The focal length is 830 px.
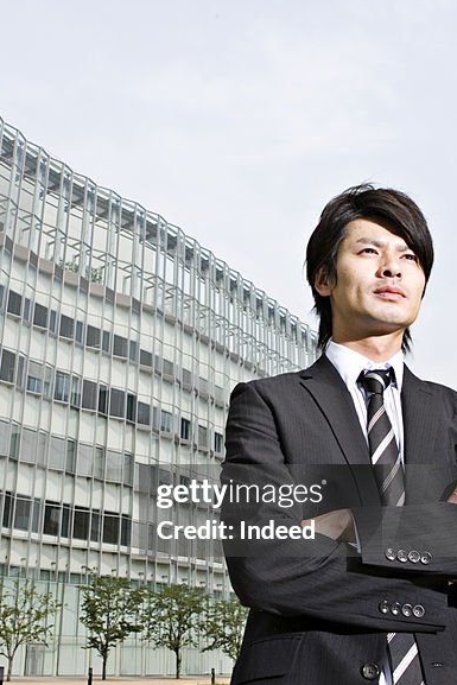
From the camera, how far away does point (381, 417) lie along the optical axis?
208 centimetres

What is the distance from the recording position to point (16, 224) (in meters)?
43.2

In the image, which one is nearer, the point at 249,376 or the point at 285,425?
the point at 285,425

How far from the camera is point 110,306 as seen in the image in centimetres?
4697

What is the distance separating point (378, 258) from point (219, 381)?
49.9 meters

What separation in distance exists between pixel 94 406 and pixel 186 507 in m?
43.2

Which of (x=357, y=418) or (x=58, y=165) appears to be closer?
(x=357, y=418)

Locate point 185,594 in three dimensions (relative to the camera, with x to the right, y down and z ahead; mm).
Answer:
(-2136, 12526, 41993)

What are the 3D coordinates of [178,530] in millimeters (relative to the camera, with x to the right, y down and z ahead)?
(-134, 504, 2259)

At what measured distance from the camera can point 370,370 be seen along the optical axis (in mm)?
2164

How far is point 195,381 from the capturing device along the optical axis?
50.7m

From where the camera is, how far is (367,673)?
5.62 feet

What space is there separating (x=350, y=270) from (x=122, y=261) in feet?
153

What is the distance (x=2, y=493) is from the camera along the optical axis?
39668 mm

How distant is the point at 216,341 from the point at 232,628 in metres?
17.1

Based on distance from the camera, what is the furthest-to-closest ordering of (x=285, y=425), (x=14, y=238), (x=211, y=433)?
(x=211, y=433), (x=14, y=238), (x=285, y=425)

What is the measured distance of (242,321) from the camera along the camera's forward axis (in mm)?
54903

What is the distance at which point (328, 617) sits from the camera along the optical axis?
173cm

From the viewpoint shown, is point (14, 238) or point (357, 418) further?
point (14, 238)

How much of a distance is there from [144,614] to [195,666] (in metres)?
8.89

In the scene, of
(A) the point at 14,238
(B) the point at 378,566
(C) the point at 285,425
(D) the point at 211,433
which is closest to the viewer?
(B) the point at 378,566

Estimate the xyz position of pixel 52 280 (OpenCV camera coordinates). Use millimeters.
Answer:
(-9438, -3325, 44457)

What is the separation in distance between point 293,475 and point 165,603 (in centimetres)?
4170
